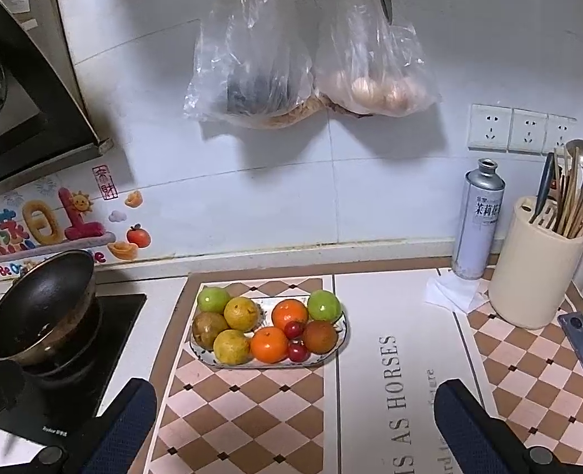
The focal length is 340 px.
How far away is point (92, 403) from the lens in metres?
0.504

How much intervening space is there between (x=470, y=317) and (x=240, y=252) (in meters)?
0.501

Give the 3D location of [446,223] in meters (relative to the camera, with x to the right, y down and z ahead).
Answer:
(0.333, -0.038, 0.693)

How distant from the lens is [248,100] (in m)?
0.460

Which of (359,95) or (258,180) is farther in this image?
(258,180)

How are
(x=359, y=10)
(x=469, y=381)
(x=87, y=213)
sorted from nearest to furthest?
(x=359, y=10), (x=469, y=381), (x=87, y=213)

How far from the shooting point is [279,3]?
0.402 meters

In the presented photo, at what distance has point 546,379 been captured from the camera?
428 millimetres

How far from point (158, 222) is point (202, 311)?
0.848 feet

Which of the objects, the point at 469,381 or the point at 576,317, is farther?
the point at 576,317

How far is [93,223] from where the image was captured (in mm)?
732

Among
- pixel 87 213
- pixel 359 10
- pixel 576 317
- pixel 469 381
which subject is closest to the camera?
pixel 359 10

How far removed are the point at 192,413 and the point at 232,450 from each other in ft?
0.320

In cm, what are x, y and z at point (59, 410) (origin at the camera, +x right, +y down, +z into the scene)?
(-45.4, 31.7, 48.8)

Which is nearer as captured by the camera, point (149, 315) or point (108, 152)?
point (108, 152)

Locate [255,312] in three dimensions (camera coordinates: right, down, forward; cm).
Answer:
(-6.3, 13.3, 59.8)

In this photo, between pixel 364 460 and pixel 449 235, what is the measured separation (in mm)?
514

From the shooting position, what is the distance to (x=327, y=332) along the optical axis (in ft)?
1.736

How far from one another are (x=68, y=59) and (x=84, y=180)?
0.922 feet

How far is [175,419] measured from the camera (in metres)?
0.477

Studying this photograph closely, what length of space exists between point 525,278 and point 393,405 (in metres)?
0.315

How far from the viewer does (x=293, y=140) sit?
0.615 metres

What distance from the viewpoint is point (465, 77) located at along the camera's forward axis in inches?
20.20
